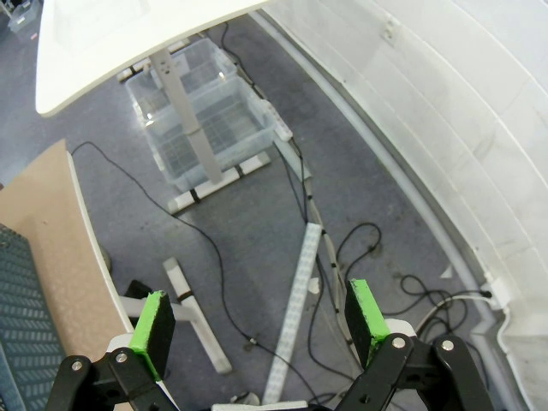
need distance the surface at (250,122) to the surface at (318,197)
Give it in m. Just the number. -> 0.507
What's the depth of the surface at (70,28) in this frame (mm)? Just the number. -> 591
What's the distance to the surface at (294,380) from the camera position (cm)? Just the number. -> 108.4
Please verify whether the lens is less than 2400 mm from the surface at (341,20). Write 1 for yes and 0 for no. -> 1
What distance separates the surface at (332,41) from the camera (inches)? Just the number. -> 51.0
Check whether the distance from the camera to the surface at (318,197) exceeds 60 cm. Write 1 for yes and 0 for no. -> 1
